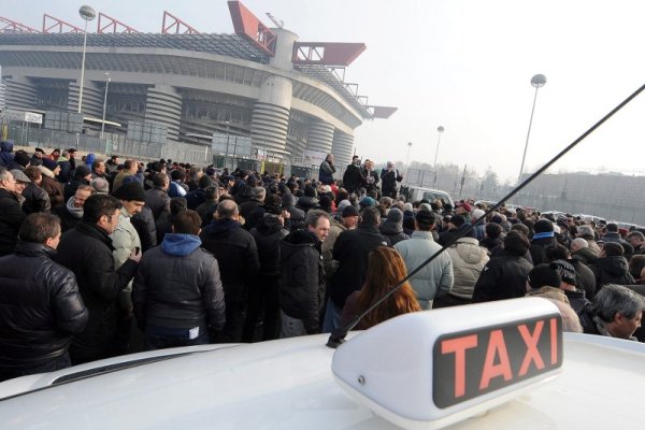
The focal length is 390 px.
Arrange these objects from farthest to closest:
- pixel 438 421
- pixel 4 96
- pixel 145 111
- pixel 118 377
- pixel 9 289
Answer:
pixel 4 96
pixel 145 111
pixel 9 289
pixel 118 377
pixel 438 421

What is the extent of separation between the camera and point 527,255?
4.64m

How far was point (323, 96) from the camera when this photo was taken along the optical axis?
6775 cm

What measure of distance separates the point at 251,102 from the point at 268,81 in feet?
16.3

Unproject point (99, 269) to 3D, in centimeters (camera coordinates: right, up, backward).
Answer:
(-151, -37, -265)

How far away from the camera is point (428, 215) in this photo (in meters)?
3.75

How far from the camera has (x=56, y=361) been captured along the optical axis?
242cm

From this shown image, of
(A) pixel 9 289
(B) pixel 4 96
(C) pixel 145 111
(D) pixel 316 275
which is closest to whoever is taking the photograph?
(A) pixel 9 289

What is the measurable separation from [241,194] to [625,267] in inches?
210

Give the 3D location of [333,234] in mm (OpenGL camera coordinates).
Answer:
(131, -230, -4547)

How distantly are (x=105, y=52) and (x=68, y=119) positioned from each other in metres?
33.0

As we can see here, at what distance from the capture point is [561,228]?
8.88m

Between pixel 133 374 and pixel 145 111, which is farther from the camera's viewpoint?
pixel 145 111

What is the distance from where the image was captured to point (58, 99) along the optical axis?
71.1 m

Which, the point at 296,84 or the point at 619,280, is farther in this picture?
the point at 296,84

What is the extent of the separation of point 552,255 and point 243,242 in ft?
10.6

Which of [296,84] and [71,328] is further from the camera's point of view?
[296,84]

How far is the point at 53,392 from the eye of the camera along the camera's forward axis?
1.12m

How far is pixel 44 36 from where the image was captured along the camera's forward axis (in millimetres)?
66875

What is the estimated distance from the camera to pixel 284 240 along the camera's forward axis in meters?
3.62

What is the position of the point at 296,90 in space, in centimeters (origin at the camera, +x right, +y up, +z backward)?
(-428, 2017, -6388)

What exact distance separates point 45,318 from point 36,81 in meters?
87.4

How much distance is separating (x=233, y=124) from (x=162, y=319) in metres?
64.4
